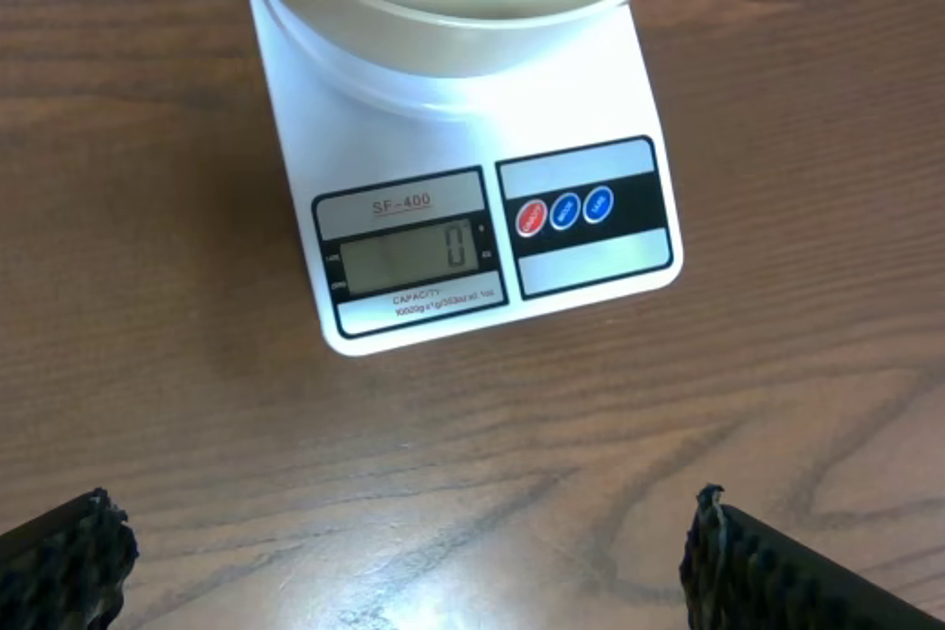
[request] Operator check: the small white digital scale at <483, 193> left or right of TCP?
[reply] Right, judging by the image.
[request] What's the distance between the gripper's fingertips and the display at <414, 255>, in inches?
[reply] Something like 5.7 inches.
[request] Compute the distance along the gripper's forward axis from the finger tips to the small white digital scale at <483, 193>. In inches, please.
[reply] I'd say 6.3 inches.
